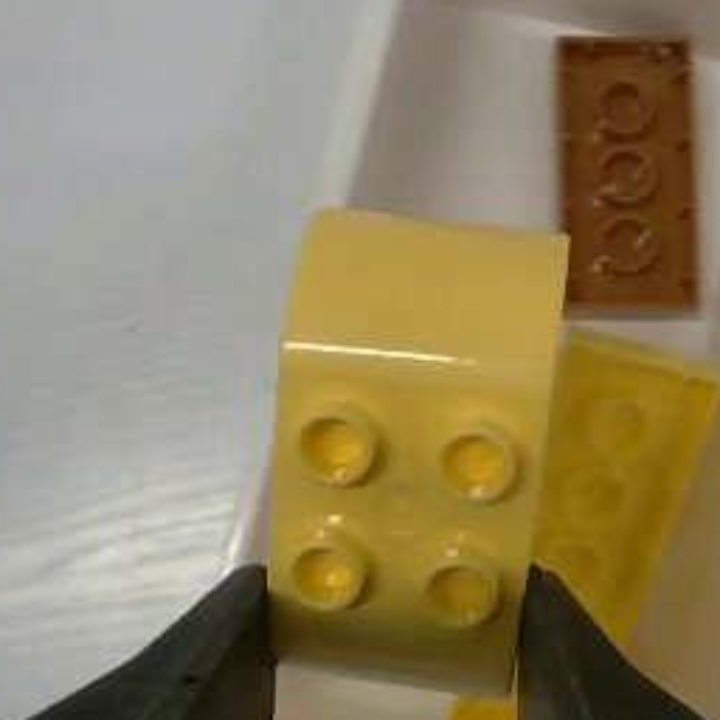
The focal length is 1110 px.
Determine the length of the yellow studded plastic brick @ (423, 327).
0.054 meters
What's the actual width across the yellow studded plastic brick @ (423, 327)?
0.029 meters
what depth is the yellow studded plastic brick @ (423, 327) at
0.116 meters
